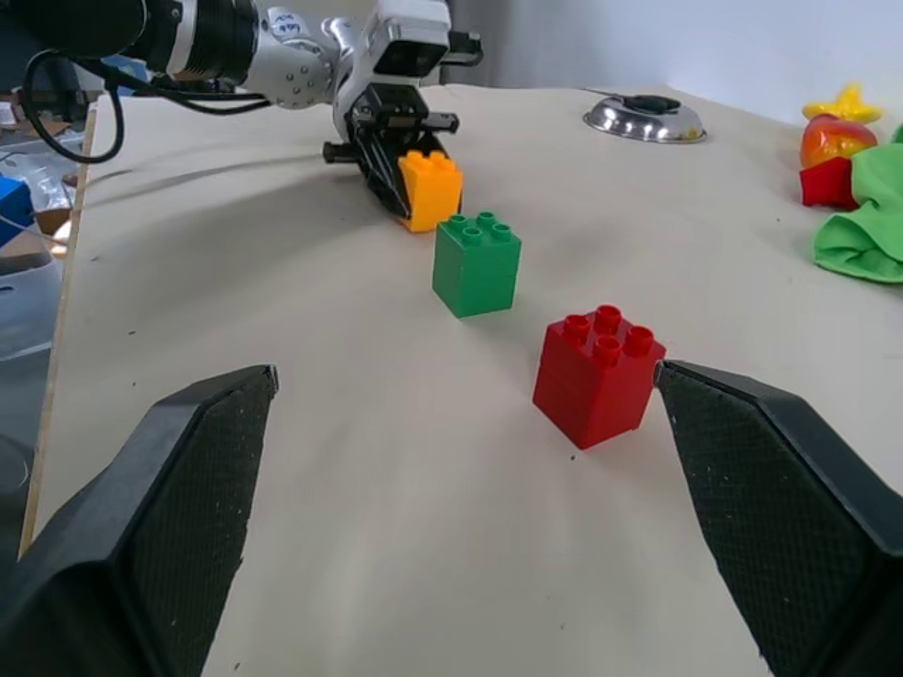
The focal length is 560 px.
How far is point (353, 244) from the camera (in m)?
0.335
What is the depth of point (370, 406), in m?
0.218
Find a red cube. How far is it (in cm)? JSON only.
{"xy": [596, 373], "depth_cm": 19.0}
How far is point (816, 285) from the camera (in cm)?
33.5
